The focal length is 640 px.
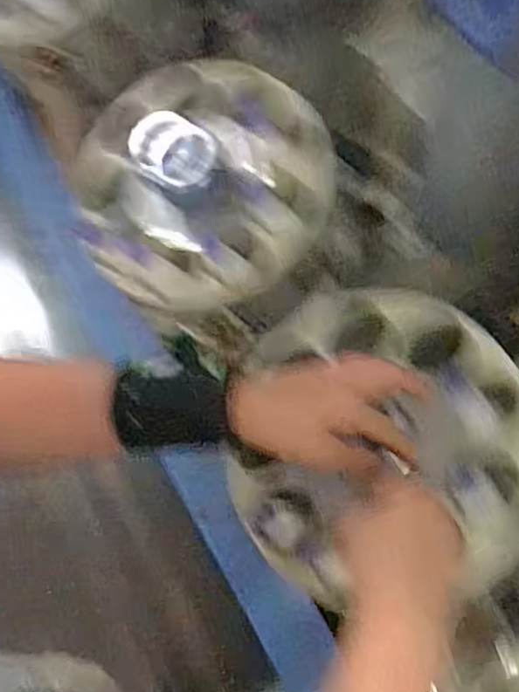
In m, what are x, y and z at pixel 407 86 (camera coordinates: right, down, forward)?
(0.170, -0.290, 0.747)

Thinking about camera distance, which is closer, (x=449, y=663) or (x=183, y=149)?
(x=449, y=663)

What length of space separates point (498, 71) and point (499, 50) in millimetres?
19

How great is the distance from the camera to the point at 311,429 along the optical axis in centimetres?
41.5

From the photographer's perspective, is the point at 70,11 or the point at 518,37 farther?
the point at 70,11

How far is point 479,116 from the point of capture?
0.726 m

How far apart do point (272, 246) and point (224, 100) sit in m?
0.161

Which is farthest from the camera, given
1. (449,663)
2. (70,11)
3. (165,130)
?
(70,11)

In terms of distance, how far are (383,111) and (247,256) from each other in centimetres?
30.0

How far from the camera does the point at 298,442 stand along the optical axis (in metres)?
0.419

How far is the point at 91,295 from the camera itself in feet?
5.772

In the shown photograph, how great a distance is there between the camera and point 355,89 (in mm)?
790

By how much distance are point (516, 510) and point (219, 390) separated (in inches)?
9.73

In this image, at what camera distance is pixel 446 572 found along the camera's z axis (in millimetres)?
468

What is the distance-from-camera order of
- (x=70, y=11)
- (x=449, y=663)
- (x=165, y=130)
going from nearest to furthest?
(x=449, y=663) → (x=165, y=130) → (x=70, y=11)

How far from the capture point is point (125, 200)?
668mm

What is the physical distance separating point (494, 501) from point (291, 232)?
0.304 meters

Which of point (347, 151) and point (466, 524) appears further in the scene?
point (347, 151)

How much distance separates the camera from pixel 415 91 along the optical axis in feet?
2.451

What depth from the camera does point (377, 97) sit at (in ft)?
2.546

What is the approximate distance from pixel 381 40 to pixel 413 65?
0.044 m

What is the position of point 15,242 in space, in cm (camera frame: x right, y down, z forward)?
(-63.1, -26.1, 174.9)

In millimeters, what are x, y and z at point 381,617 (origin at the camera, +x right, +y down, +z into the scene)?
(95, 211, 468)
